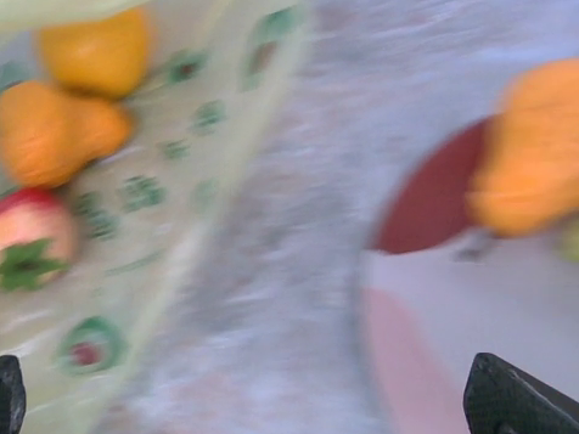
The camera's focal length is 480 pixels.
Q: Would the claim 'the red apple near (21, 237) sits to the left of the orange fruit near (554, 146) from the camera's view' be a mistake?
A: No.
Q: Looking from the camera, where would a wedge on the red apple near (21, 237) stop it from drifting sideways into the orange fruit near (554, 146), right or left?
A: Right.
